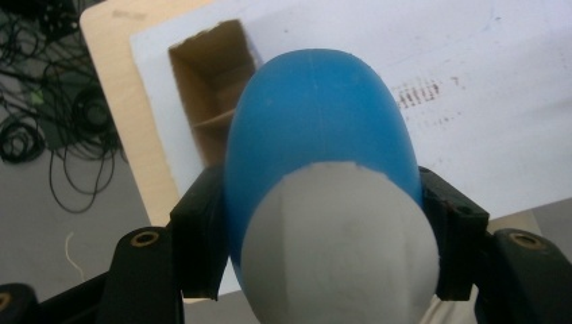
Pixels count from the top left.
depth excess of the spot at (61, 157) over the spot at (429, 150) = 0.87 m.
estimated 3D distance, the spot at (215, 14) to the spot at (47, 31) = 1.18 m.
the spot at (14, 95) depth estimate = 1.32 m.
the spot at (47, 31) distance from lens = 1.23 m.
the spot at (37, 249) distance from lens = 1.44 m.
